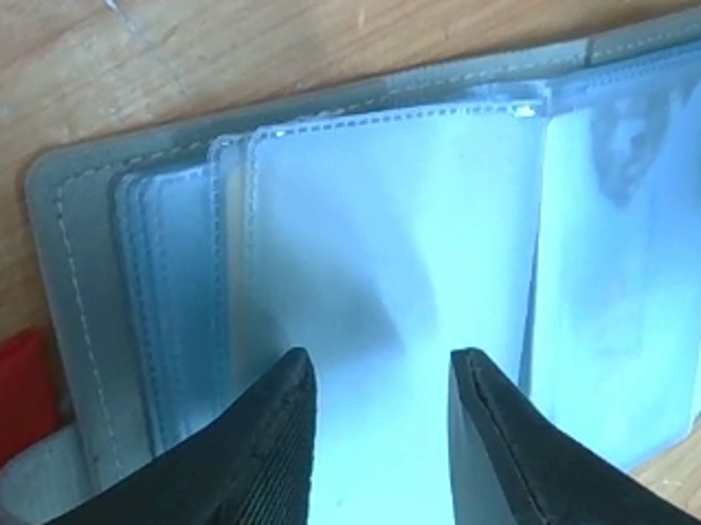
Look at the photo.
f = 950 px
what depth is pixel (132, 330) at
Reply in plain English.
13.8 centimetres from the camera.
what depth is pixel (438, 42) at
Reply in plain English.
15.9 centimetres from the camera.
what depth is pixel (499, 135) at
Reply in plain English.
16.1 centimetres from the camera.
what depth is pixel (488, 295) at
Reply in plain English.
17.2 centimetres from the camera.
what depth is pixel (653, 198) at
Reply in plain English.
18.9 centimetres from the camera.
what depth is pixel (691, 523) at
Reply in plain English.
8.1 centimetres from the camera.
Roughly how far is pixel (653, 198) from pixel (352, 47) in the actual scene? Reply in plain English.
Looks like 7.5 centimetres.
